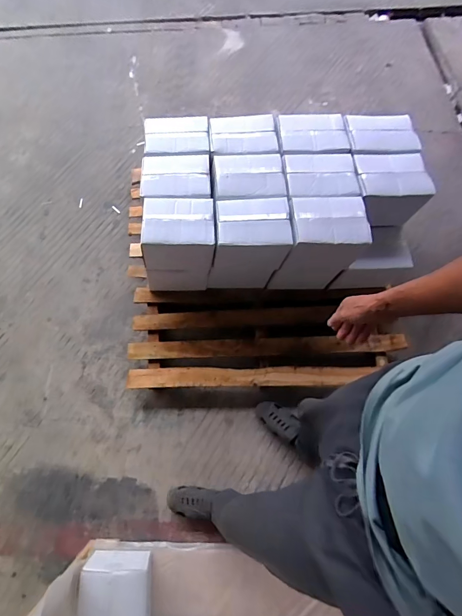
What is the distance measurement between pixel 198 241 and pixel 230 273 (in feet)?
0.748

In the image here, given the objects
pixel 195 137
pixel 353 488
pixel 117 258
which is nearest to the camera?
pixel 353 488

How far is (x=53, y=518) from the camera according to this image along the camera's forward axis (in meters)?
1.139

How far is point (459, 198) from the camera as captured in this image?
193.7 centimetres

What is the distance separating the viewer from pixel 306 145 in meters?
1.308

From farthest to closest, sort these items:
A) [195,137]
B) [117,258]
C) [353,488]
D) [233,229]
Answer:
[117,258] > [195,137] > [233,229] > [353,488]

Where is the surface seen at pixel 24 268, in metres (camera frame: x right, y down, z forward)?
(-0.924, -0.179, 1.441)

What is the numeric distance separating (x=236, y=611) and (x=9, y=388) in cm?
104.5

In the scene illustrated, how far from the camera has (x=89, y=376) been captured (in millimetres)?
1314

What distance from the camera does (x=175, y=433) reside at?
130.0 centimetres

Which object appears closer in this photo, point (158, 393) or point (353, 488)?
point (353, 488)

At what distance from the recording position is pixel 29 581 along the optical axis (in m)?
1.061

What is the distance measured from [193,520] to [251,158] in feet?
4.061

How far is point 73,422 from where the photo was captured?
1.251 metres

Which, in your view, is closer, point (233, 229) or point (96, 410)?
point (233, 229)

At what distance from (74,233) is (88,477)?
3.355 ft

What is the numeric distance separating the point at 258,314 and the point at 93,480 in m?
0.850

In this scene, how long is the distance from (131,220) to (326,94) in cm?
140.6

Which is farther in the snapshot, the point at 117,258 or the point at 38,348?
the point at 117,258

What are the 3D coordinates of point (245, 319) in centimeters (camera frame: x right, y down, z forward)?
(3.0, 3.8, 142.7)

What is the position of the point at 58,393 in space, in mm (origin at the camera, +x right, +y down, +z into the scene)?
(-671, 322, 1283)

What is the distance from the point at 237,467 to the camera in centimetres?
131.6

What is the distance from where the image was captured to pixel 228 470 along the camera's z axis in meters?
1.307
